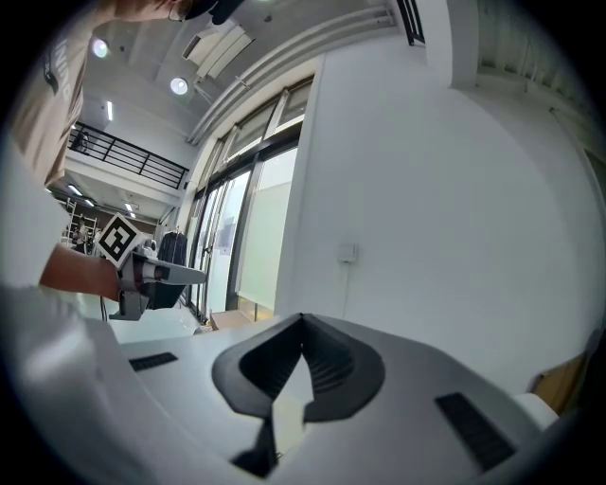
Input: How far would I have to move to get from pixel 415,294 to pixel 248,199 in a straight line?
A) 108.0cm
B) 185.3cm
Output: B
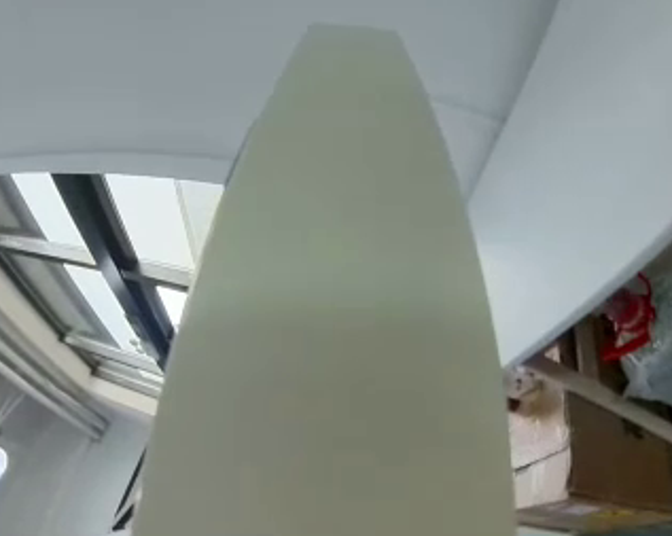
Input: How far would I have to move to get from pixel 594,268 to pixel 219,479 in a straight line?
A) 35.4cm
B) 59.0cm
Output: A
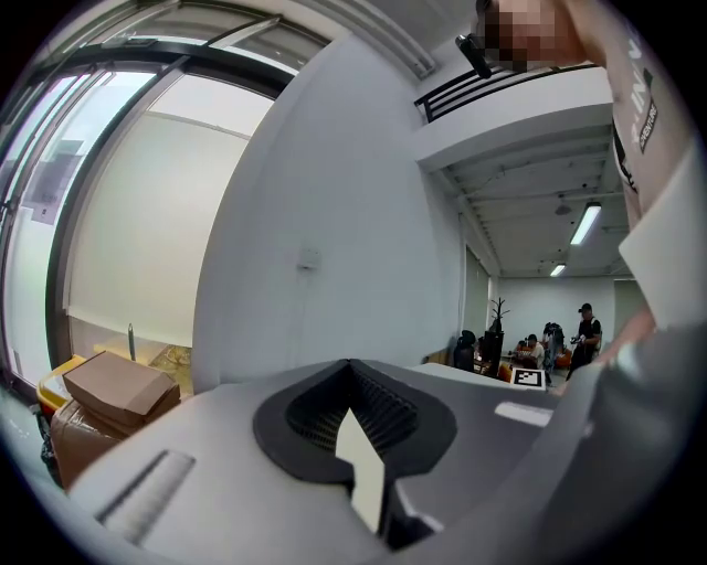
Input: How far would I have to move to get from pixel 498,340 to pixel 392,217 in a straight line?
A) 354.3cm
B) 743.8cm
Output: A
